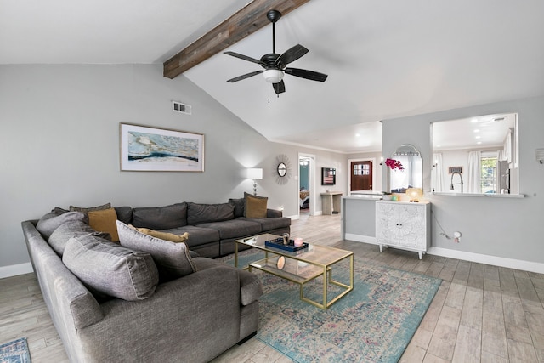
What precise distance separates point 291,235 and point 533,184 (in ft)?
12.4

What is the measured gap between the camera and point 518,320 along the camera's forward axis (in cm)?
222

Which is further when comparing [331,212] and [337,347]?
[331,212]

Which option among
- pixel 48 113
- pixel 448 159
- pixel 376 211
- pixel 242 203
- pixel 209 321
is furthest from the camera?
pixel 448 159

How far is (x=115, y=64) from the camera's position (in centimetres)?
394

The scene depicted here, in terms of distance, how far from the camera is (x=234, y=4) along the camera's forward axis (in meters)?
2.87

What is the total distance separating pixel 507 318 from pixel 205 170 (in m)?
4.67

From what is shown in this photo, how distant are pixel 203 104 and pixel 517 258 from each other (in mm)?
5532

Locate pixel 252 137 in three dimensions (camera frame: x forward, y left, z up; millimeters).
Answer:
(6121, 453, 1046)

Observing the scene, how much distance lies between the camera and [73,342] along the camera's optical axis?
1.25 m

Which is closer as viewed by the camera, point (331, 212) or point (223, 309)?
point (223, 309)

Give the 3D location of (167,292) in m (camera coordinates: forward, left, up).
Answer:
(1.43, 0.58, -0.62)

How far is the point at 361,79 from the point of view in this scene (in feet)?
12.2

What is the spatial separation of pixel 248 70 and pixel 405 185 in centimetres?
323

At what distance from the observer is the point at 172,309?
143 centimetres

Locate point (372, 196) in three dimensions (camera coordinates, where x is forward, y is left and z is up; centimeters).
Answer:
(510, -199, -30)

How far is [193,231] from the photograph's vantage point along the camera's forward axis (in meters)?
3.77

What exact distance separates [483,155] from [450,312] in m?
6.48

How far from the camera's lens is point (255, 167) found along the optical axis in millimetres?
6230

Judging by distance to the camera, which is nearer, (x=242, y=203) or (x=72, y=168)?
(x=72, y=168)

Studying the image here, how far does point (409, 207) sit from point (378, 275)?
1333 mm

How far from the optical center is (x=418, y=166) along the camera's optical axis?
427 cm

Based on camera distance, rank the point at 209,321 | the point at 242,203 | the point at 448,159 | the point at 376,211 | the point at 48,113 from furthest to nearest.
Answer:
1. the point at 448,159
2. the point at 242,203
3. the point at 376,211
4. the point at 48,113
5. the point at 209,321
